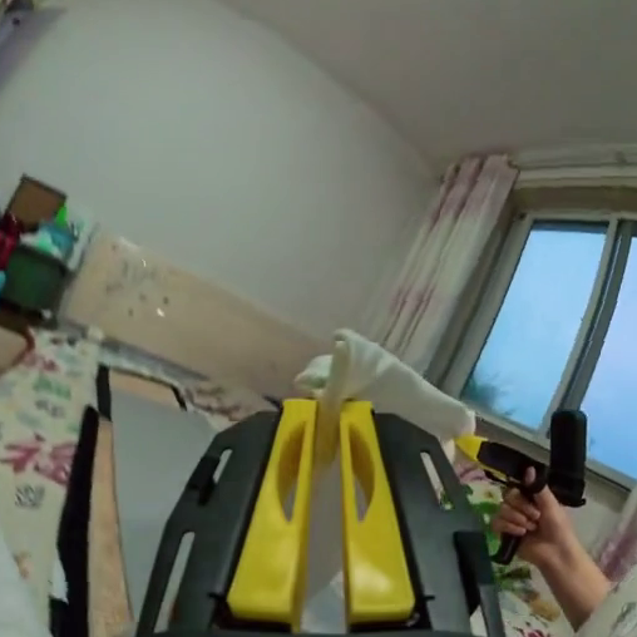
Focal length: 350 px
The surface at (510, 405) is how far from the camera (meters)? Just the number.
2.63

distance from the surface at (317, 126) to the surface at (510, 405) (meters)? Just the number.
3.06

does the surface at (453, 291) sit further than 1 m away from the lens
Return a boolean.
True

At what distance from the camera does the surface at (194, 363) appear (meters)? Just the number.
3.05

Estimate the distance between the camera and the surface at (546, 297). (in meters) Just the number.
2.80

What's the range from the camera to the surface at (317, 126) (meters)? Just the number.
3.19

